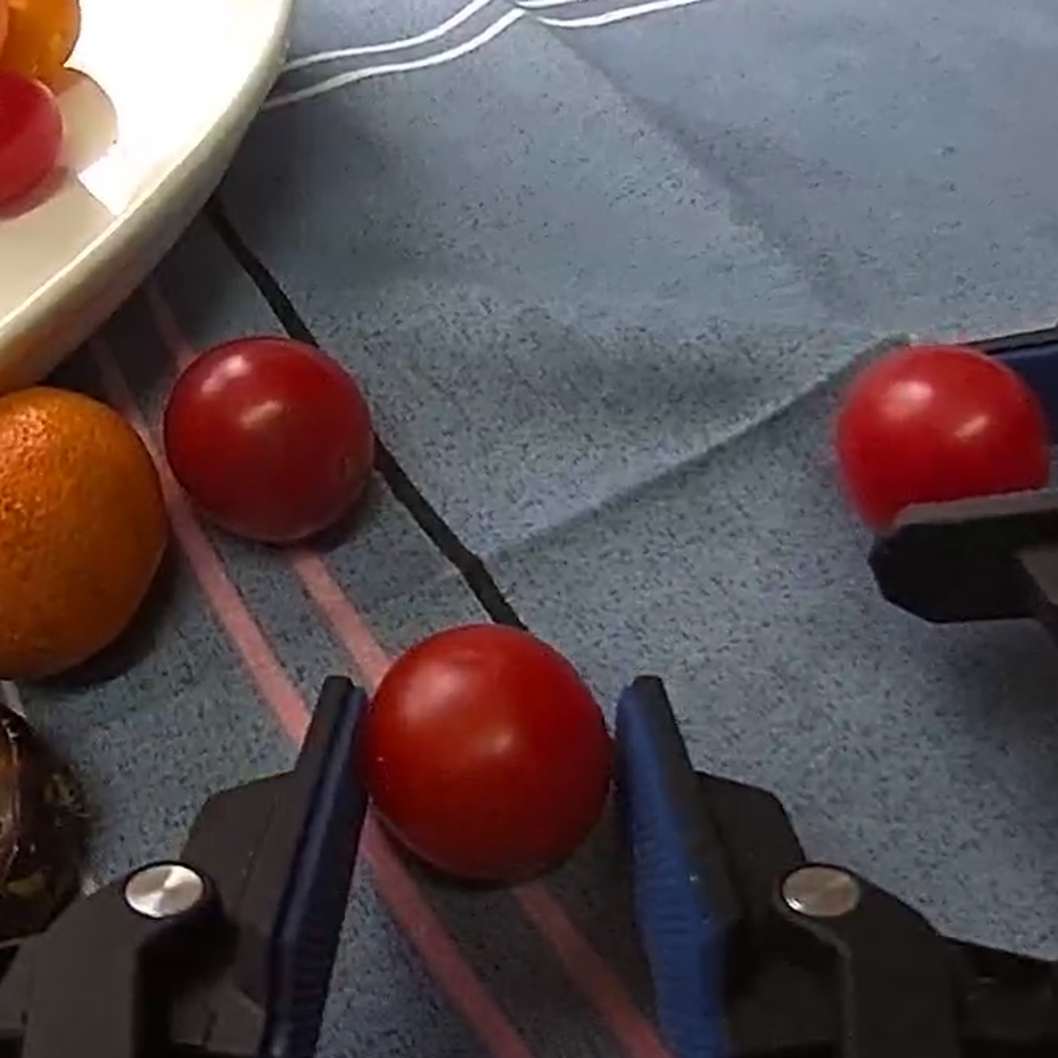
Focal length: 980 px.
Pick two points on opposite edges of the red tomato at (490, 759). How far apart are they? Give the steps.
Real size ≈ 3.1 cm
Edge pixels: (490, 624), (490, 885)
Size in the image = 885 - 624 = 261 px
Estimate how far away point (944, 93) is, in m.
0.222
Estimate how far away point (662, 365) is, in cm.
15.5
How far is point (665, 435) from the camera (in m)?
0.155
